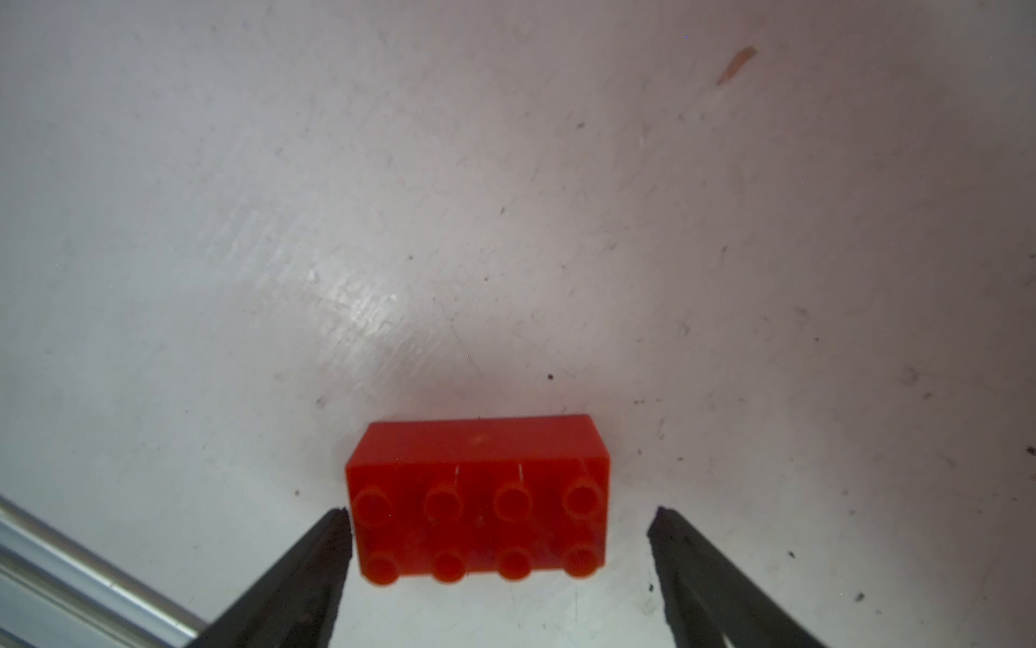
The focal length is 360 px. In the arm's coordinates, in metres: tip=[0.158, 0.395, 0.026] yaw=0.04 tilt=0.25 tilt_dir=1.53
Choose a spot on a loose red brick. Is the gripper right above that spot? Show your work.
Loose red brick: at (477, 448)
Where the gripper would land: (506, 531)
Offset right in the picture ≈ -0.007 m
Offset up in the picture ≈ 0.021 m
Picture right, in the arm's axes = (cos(yaw), sin(yaw)) = (cos(0.04), sin(0.04)) = (0.999, 0.040)
Picture up, in the arm's axes = (-sin(yaw), cos(yaw)) = (-0.040, 0.999)
Move = offset right * picture right + offset up * picture up = -0.007 * (0.999, 0.040) + 0.021 * (-0.040, 0.999) = (-0.008, 0.021) m
New position = tip + move = (0.158, 0.395) + (-0.008, 0.021) = (0.150, 0.416) m
Length of the move = sqrt((-0.008)^2 + 0.021^2) = 0.022 m
Lined up (within 0.02 m)? 0.022 >= 0.02, so no
